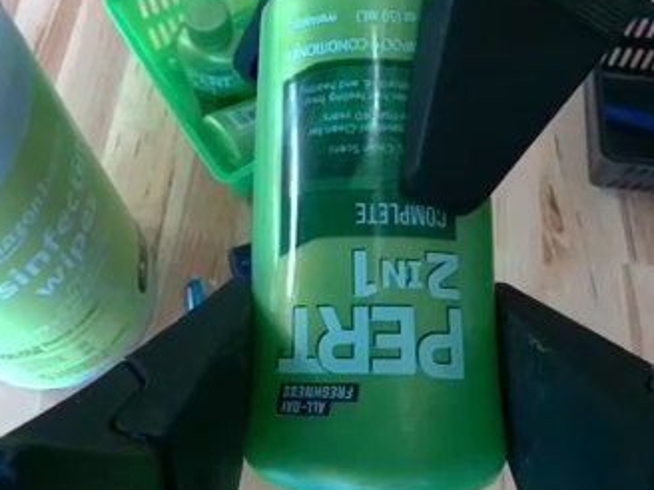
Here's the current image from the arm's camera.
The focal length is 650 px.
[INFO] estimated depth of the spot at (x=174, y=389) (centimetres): 6.9
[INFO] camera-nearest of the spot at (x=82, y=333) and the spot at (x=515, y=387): spot at (x=515, y=387)
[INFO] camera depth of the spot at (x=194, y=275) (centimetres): 36.7
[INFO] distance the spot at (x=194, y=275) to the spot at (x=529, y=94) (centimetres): 29.3
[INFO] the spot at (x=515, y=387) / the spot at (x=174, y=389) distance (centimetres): 4.7
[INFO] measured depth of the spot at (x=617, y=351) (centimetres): 7.9
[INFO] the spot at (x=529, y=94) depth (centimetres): 9.8
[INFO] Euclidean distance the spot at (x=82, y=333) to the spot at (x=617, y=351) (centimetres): 25.3
